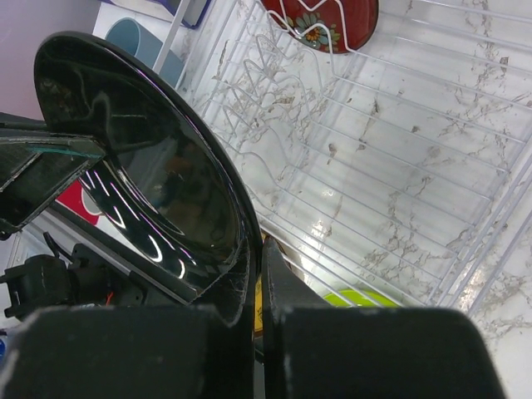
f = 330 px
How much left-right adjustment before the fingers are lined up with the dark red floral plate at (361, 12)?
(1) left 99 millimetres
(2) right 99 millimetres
2
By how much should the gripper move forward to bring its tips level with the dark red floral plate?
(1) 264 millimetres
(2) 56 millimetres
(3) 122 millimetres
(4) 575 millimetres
1
